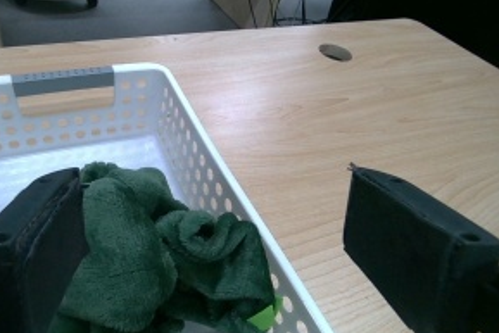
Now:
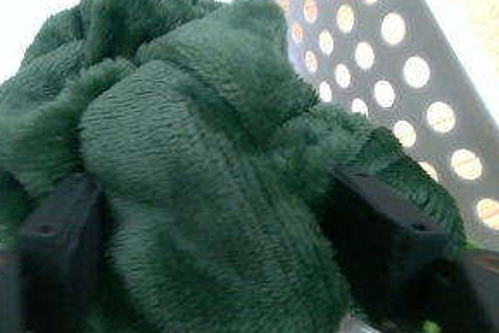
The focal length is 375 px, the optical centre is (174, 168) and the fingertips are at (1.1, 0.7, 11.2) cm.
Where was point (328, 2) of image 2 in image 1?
[199, 182]
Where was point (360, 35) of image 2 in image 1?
[211, 194]
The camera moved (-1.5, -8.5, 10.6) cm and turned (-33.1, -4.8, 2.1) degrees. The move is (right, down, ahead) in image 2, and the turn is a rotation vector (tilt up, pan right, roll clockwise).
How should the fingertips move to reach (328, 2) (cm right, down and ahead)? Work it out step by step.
In image 1: (199, 182)
Lens distortion: small
Without the rotation = (199, 182) rotated by (33.1, 4.8, -2.1) degrees = (235, -60)
Shift in x = 235 - 328 = -93 px
Pixels from centre = 235 - 174 = 61 px
Depth = (focal length · move right - pixels from centre · move ahead) / shift = (375 · (-1.5) - 61 · 10.6) / (-93) = (-562.5 - 646.6) / (-93) = -1209.1 / (-93) = 13.0 cm
Right of the camera = (x - centre x) · depth / focal length = (328 - 174) · 13.0 / 375 = 5.3 cm
Down from the camera = (y - centre y) · depth / focal length = (2 - 168) · 13.0 / 375 = -5.8 cm
Offset = (right, down, depth) - fingertips = (5.3, -5.8, 13.0) - (1.1, 0.7, 11.2) = (4.2, -6.5, 1.8) cm
Between the fingers? no
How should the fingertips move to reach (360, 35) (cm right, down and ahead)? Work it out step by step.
In image 1: (211, 194)
Lens distortion: small
Without the rotation = (211, 194) rotated by (33.1, 4.8, -2.1) degrees = (248, -45)
Shift in x = 248 - 360 = -112 px
Pixels from centre = 248 - 174 = 74 px
Depth = (focal length · move right - pixels from centre · move ahead) / shift = (375 · (-1.5) - 74 · 10.6) / (-112) = (-562.5 - 784.4) / (-112) = -1346.9 / (-112) = 12.0 cm
Right of the camera = (x - centre x) · depth / focal length = (360 - 174) · 12.0 / 375 = 6.0 cm
Down from the camera = (y - centre y) · depth / focal length = (35 - 168) · 12.0 / 375 = -4.3 cm
Offset = (right, down, depth) - fingertips = (6.0, -4.3, 12.0) - (1.1, 0.7, 11.2) = (4.9, -5.0, 0.8) cm
Between the fingers? no
